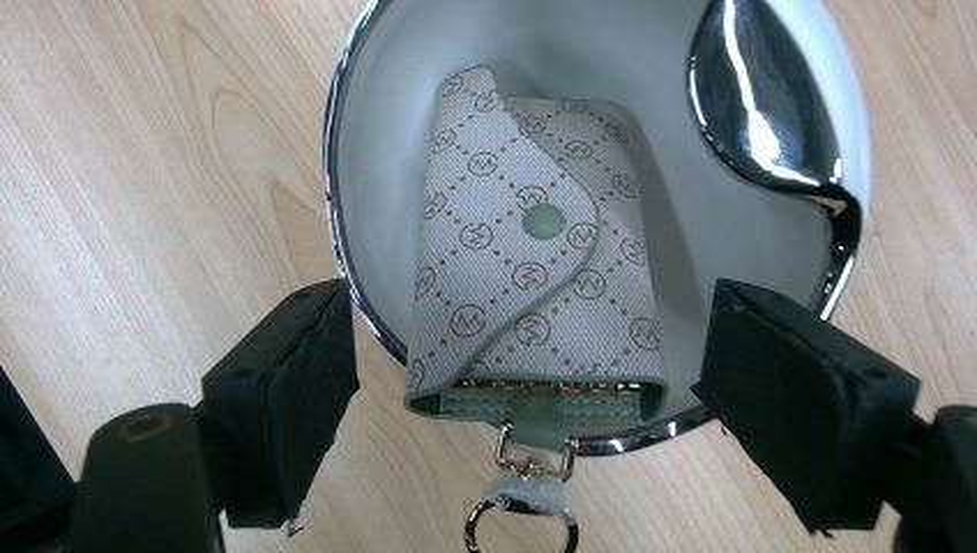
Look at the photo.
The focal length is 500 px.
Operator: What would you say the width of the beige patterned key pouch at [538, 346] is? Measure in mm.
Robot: It's about 59 millimeters across.
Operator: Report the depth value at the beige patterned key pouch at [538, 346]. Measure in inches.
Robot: About 4.6 inches.
